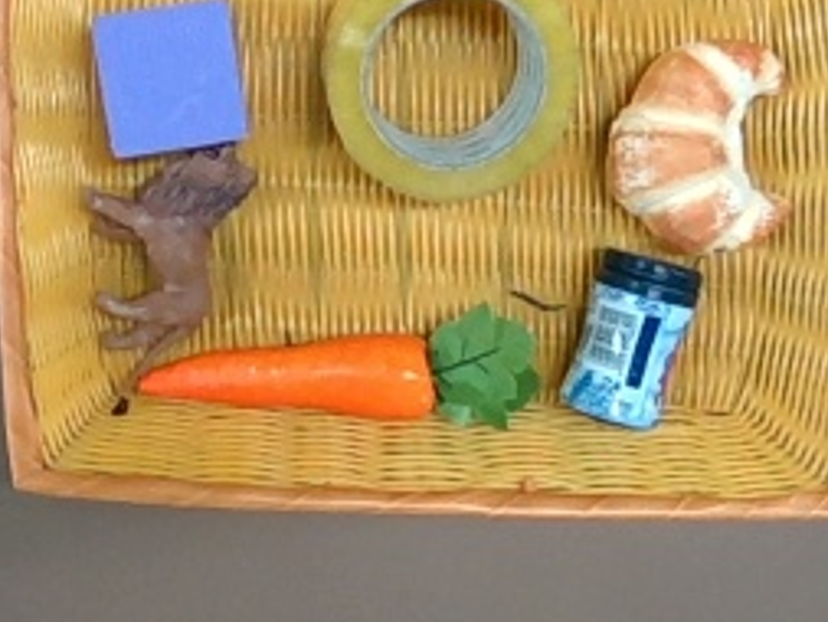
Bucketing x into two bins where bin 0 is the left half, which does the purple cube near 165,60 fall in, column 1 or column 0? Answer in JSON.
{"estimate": "column 0"}
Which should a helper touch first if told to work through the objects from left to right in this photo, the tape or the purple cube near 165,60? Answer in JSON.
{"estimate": "the purple cube"}
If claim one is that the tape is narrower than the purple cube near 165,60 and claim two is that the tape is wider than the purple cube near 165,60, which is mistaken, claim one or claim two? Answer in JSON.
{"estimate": "claim one"}
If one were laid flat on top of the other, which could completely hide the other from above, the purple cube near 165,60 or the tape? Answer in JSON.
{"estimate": "the tape"}
